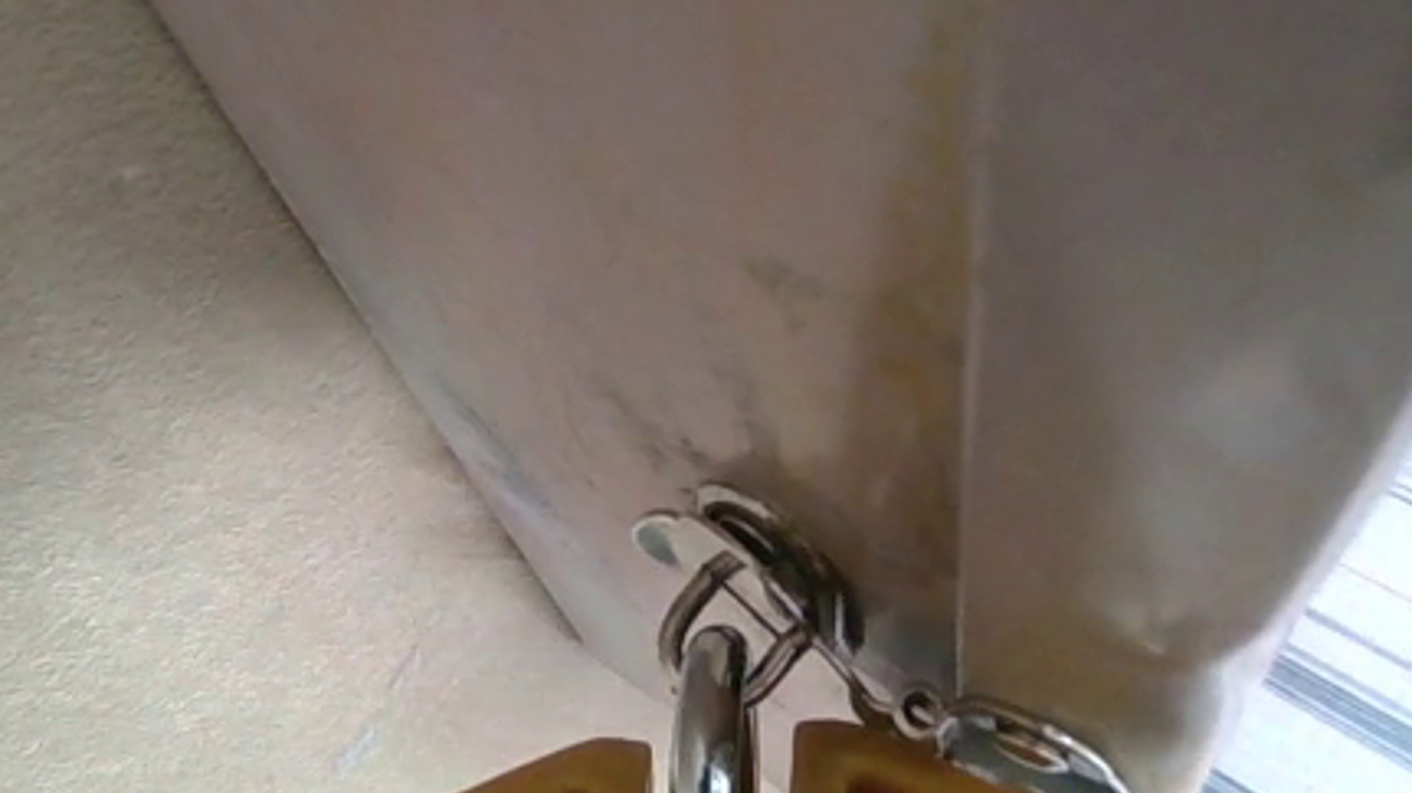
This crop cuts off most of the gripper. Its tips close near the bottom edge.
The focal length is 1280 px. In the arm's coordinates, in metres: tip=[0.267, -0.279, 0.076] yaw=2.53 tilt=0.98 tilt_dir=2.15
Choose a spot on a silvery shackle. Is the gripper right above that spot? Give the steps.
Silvery shackle: at (706, 729)
Going straight down, the gripper lands at: (197, 431)
Offset right in the picture: about -0.003 m
Offset up in the picture: about 0.015 m (measured parallel to the ground, though from here the point appears below the landing spot)
Picture right, in the arm's axes = (cos(yaw), sin(yaw)) = (cos(2.53), sin(2.53)) = (-0.819, 0.574)
Picture up, in the arm's axes = (-sin(yaw), cos(yaw)) = (-0.574, -0.819)
Move = offset right * picture right + offset up * picture up = -0.003 * (-0.819, 0.574) + 0.015 * (-0.574, -0.819) = (-0.006, -0.014) m
Target = tip + move = (0.267, -0.279) + (-0.006, -0.014) = (0.261, -0.293) m
Length of the move = sqrt((-0.006)^2 + (-0.014)^2) = 0.015 m
Lined up (within 0.02 m)? 0.015 < 0.02, so yes
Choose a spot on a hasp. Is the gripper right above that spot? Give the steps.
Hasp: at (761, 558)
Going straight down, the gripper lands at: (197, 431)
Offset right in the picture: about 0.010 m
Offset up in the picture: about 0.015 m (measured parallel to the ground, though from here the point appears below the landing spot)
Picture right, in the arm's axes = (cos(yaw), sin(yaw)) = (cos(2.53), sin(2.53)) = (-0.819, 0.574)
Picture up, in the arm's axes = (-sin(yaw), cos(yaw)) = (-0.574, -0.819)
Move = offset right * picture right + offset up * picture up = 0.010 * (-0.819, 0.574) + 0.015 * (-0.574, -0.819) = (-0.017, -0.007) m
Target = tip + move = (0.267, -0.279) + (-0.017, -0.007) = (0.250, -0.286) m
Length of the move = sqrt((-0.017)^2 + (-0.007)^2) = 0.018 m
Lined up (within 0.02 m)? 0.018 < 0.02, so yes
